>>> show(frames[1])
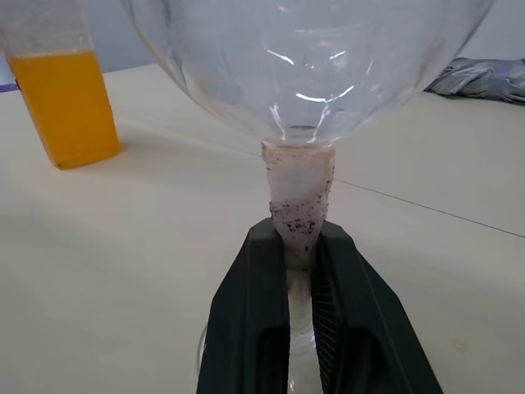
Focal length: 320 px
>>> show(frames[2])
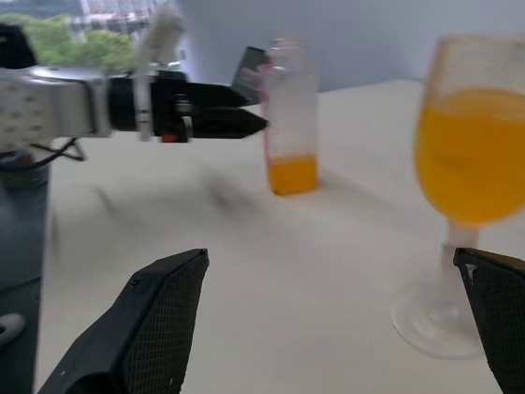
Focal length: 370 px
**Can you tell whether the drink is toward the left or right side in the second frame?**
right

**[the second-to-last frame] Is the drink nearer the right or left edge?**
left

